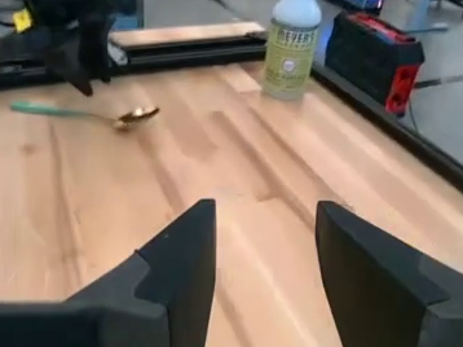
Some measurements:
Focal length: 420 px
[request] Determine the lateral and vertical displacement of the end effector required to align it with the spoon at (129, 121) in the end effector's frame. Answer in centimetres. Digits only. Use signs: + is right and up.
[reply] (-13.7, -10.1)
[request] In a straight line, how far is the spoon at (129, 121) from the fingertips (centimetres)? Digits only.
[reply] 44.7
